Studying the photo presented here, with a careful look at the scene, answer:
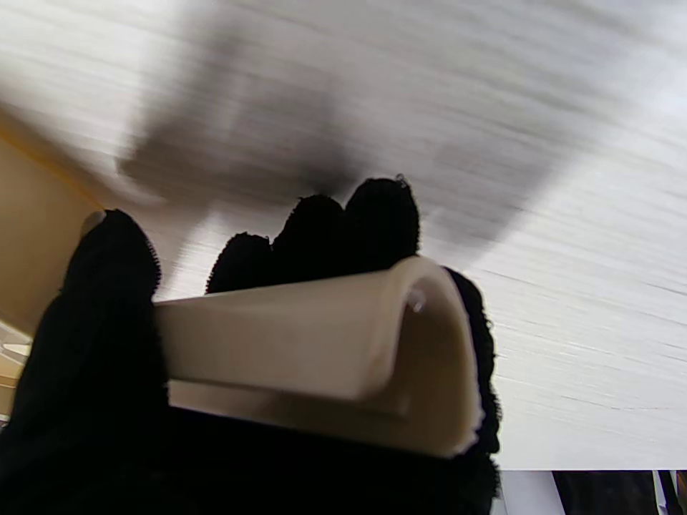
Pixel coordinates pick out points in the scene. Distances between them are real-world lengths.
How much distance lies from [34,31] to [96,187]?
0.173 feet

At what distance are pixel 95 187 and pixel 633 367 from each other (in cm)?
24.4

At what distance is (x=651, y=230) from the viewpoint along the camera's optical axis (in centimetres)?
11.8

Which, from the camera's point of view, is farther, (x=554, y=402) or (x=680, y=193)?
(x=554, y=402)

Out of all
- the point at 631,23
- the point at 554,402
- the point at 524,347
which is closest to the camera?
the point at 631,23

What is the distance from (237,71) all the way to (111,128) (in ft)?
0.139

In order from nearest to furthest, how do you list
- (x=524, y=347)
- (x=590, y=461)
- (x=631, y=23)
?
(x=631, y=23), (x=524, y=347), (x=590, y=461)

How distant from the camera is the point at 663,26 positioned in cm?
7.2

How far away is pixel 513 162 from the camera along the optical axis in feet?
0.328

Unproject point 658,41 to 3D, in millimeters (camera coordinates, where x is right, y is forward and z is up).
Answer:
(53, 75, 36)

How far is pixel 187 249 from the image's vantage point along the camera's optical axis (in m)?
0.148

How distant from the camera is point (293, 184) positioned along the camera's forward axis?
0.112m

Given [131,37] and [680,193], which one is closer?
[131,37]

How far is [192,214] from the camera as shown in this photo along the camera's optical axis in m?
0.129

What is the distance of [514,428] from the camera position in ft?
1.152

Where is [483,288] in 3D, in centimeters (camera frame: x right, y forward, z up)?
(5.0, 15.3, -1.2)

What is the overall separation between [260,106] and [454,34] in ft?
0.139

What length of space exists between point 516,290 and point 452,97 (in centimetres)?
8.9

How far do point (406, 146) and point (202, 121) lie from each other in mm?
51

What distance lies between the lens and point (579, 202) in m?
0.110

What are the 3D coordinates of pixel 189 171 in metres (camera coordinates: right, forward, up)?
(-0.045, 0.110, 0.025)

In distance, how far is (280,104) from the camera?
0.089m
